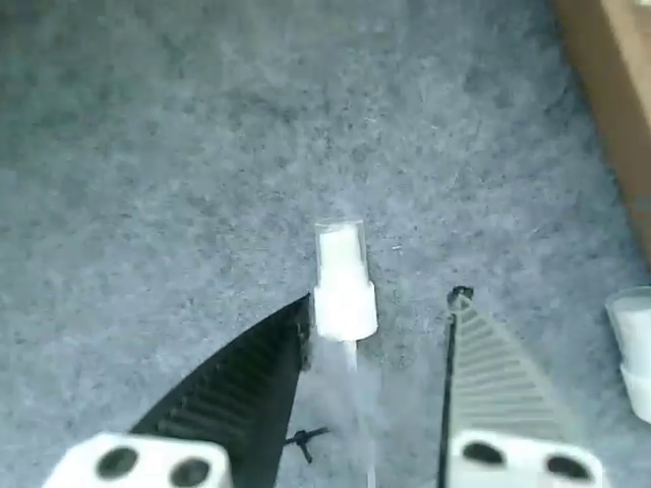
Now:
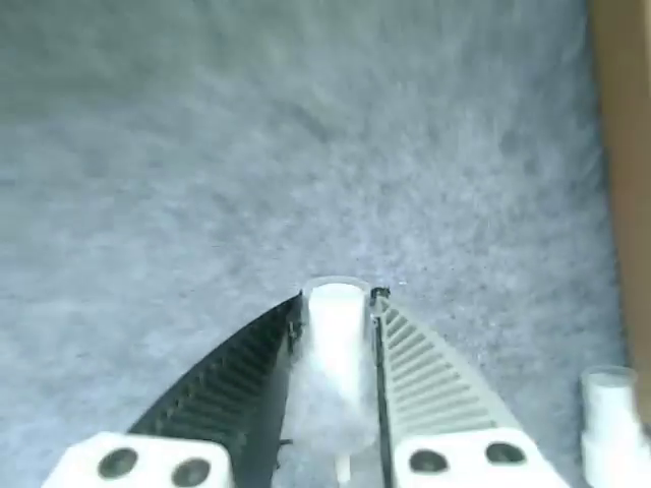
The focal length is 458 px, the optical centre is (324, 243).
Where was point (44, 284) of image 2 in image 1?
[48, 322]
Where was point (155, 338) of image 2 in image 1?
[164, 355]
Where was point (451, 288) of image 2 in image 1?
[446, 243]
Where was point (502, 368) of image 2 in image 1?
[520, 314]
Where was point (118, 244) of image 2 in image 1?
[110, 268]
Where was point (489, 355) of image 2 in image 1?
[502, 303]
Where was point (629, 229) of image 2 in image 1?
[615, 139]
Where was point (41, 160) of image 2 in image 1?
[20, 200]
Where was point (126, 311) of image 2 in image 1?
[131, 334]
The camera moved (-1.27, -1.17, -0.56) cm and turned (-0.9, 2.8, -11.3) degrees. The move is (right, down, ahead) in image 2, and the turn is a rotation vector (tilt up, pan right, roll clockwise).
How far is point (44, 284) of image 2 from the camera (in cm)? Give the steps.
Match in image 1: (48, 322)
Lens distortion: small
With the camera's turn undone = (48, 322) rotated by (0.9, -2.8, 11.3) degrees = (7, 258)
Disparity in x = 7 - 44 = -37 px
Pixels from centre = 7 - 324 = -317 px
Depth = (focal length × move right - pixels from centre × move ahead) / disparity = (458 × (-1.27) - (-317) × (-0.56)) / (-37) = (-581.66 - 177.52) / (-37) = -759.18 / (-37) = 20.5 cm
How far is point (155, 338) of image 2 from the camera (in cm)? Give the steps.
Match in image 1: (164, 355)
Lens distortion: small
With the camera's turn undone = (164, 355) rotated by (0.9, -2.8, 11.3) degrees = (121, 313)
Disparity in x = 121 - 155 = -34 px
Pixels from centre = 121 - 324 = -203 px
Depth = (focal length × move right - pixels from centre × move ahead) / disparity = (458 × (-1.27) - (-203) × (-0.56)) / (-34) = (-581.66 - 113.68) / (-34) = -695.34 / (-34) = 20.5 cm
